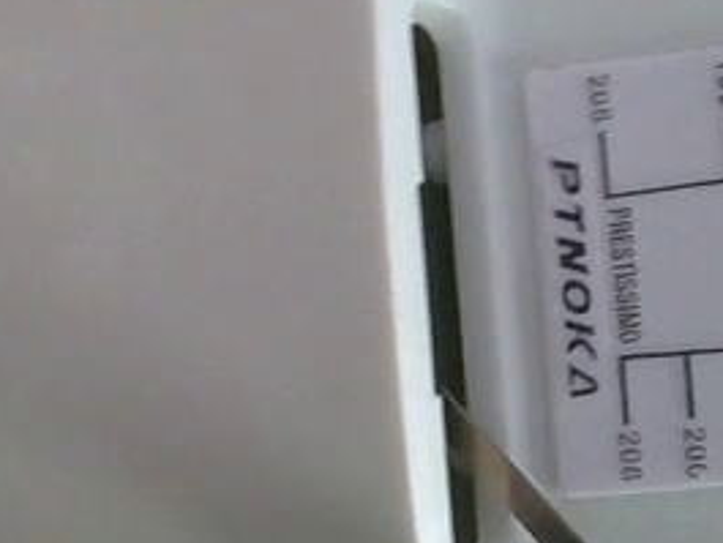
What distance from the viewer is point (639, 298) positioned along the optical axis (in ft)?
0.342

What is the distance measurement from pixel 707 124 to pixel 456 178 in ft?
0.077

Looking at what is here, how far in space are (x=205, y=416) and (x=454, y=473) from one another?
2.6 centimetres

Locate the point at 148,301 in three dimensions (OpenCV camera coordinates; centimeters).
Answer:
(-2.1, 0.3, 10.5)

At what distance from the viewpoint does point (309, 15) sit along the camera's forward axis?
0.104 metres

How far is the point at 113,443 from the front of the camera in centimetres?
10.7

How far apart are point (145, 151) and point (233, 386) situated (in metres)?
0.025

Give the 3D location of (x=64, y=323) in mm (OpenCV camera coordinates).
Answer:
(-31, 5, 108)

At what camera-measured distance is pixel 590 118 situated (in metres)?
0.107

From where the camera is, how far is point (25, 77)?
115 mm

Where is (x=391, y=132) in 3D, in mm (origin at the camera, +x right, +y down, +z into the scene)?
(3, -13, 101)

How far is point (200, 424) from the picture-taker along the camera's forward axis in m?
0.104

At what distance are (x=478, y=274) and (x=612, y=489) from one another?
2.4 centimetres

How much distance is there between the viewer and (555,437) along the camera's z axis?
106mm

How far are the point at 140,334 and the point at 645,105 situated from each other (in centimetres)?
5.3

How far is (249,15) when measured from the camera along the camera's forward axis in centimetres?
10.6

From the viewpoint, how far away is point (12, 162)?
0.371ft
